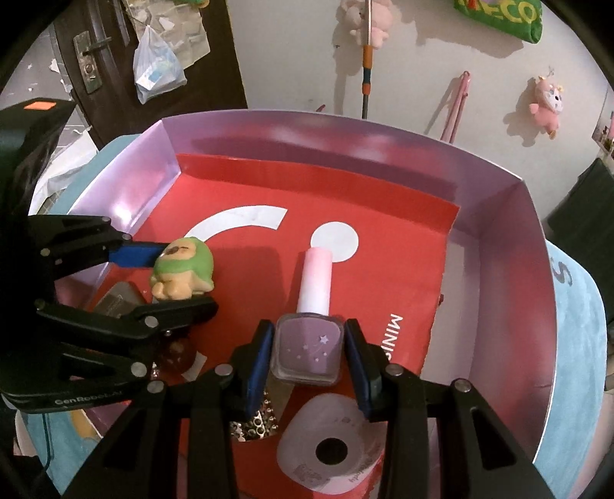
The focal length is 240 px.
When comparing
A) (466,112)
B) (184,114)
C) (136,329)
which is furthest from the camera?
(466,112)

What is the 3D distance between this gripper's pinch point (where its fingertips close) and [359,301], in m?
0.035

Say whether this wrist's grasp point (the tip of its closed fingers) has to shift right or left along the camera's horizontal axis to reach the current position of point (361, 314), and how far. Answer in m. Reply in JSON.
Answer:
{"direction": "right", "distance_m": 0.030}

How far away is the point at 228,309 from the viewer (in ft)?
0.465

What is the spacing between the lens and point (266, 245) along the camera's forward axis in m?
0.162

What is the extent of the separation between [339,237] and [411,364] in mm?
93

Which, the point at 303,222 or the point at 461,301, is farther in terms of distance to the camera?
the point at 303,222

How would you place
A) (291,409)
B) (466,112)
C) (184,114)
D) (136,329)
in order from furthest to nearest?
(466,112), (184,114), (291,409), (136,329)

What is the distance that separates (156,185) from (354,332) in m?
0.232

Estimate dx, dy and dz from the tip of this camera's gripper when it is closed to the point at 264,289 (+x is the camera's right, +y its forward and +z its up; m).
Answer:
(-0.028, 0.018, 0.022)

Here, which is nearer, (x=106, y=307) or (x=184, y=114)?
(x=106, y=307)

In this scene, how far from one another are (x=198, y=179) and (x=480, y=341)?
269 millimetres

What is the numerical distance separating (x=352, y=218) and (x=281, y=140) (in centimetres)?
7.8

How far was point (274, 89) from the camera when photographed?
0.947m

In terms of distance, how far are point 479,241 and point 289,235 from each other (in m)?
0.146

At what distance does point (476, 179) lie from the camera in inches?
4.52

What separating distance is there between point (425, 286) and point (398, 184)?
69 mm

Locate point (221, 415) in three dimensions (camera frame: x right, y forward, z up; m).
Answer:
(-0.025, 0.055, -0.043)

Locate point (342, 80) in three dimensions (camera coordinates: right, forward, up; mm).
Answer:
(156, 791, 821)

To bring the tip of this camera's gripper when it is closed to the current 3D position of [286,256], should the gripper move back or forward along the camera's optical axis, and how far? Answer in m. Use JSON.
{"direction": "forward", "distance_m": 0.027}

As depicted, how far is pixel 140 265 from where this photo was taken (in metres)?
0.132

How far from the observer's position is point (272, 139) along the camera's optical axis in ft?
0.514

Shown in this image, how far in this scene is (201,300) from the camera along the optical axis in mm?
124

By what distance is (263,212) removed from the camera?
0.176 meters

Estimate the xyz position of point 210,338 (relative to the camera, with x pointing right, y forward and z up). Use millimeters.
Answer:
(-60, 133, -45)

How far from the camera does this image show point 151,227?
0.601 feet

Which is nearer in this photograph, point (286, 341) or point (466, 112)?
point (286, 341)
